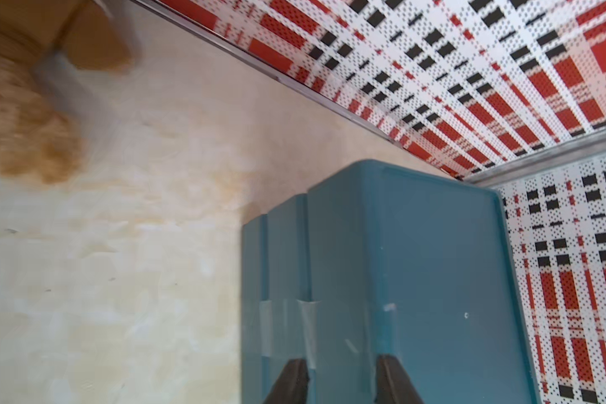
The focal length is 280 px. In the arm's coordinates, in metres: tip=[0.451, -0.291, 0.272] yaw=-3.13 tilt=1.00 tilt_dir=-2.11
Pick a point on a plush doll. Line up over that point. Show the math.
Plush doll: at (10, 11)
Spot straight below the gripper: (180, 334)
Gap right in the image ≈ -0.159 m
Gap up in the image ≈ 0.212 m
Image right, in the arm's axes = (cos(yaw), sin(yaw)) = (cos(-3.13), sin(-3.13)) = (-1.000, -0.012)
Image up, in the arm's axes = (-sin(yaw), cos(yaw)) = (0.012, -1.000)
Move = gap right × image right + gap up × image up = -0.159 × (-1.000, -0.012) + 0.212 × (0.012, -1.000) = (0.162, -0.210) m
New position = tip + move = (0.451, -0.291) + (0.162, -0.210) = (0.613, -0.501) m
Length of the move = √(0.162² + (-0.210)²) = 0.265 m
Lined up to begin with (within 0.02 m)? 0.265 ≥ 0.02, so no
